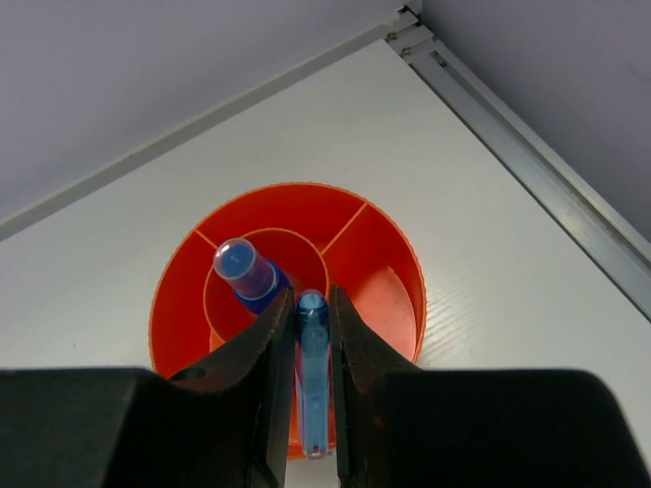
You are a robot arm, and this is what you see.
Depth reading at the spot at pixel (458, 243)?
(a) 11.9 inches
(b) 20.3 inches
a

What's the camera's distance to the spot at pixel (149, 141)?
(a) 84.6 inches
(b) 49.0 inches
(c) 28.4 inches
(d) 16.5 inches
d

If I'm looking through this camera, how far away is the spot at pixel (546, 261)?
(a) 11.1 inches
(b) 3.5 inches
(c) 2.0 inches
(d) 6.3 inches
a

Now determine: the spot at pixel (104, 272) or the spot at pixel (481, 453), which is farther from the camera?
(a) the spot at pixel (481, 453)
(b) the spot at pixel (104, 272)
b

